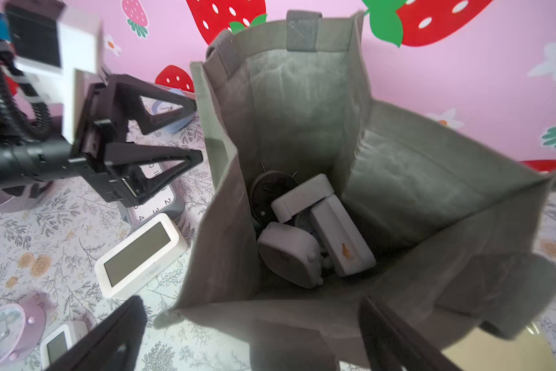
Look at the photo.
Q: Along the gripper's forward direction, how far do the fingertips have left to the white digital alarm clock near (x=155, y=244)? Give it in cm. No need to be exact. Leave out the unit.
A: 23
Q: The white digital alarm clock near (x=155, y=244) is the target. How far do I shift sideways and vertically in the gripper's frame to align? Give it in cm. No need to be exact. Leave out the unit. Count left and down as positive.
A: [+17, +17]
